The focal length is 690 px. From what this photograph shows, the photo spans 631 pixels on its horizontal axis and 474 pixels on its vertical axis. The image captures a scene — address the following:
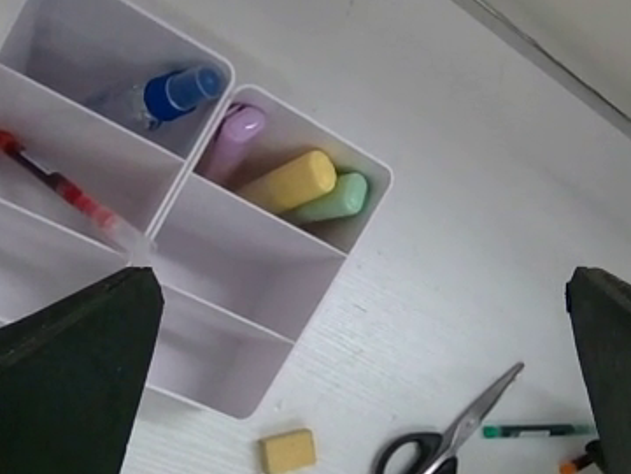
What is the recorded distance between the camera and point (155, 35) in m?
0.332

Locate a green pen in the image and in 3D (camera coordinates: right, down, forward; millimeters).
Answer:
(535,430), at (174, 153, 533)

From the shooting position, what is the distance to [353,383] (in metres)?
0.484

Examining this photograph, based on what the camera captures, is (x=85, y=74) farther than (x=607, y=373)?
Yes

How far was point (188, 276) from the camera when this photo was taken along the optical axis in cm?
44.6

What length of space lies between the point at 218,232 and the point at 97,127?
0.098 meters

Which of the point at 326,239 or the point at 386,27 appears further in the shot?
the point at 386,27

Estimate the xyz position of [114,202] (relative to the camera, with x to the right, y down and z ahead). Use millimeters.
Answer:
(-115, -20, 409)

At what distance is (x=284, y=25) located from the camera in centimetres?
50.0

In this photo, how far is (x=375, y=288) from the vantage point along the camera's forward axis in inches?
19.69

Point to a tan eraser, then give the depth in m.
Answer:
(288,452), 0.448 m

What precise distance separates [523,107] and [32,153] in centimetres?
39.1

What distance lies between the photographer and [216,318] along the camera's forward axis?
15.16 inches

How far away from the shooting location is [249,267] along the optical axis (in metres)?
0.442

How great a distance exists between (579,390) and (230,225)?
1.143 ft

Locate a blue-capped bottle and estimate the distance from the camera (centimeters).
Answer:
(169, 95), 34.7 centimeters

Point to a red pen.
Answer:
(49, 179)

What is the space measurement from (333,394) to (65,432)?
1.231ft

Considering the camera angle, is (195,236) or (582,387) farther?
(582,387)

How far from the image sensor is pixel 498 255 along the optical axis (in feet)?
1.800

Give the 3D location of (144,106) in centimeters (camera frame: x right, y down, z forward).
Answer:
(-8.6, -6.6, 35.5)
